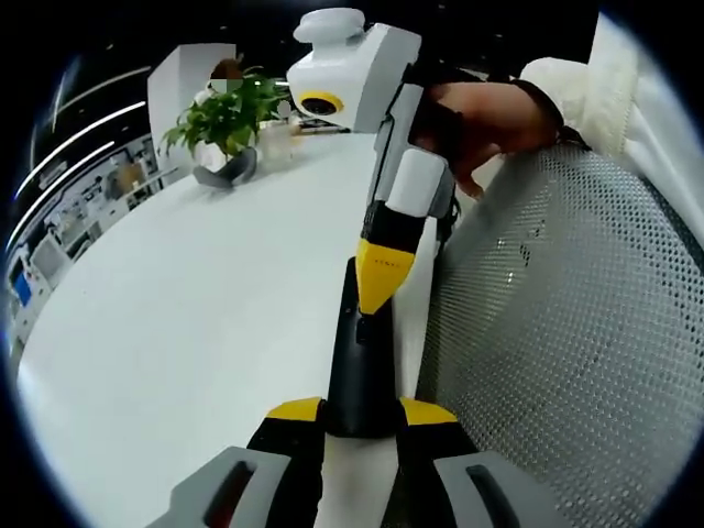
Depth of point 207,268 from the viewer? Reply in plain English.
Approximately 226 mm.
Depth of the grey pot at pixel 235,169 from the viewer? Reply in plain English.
Approximately 487 mm.
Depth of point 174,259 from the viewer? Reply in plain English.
Approximately 248 mm.
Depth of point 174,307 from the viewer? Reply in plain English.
Approximately 181 mm.
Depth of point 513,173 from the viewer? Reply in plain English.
Approximately 136 mm.
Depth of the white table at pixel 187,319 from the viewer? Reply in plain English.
Approximately 170 mm.
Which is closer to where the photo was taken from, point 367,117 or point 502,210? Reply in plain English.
Point 367,117 is closest.
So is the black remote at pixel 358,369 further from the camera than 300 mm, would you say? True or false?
False
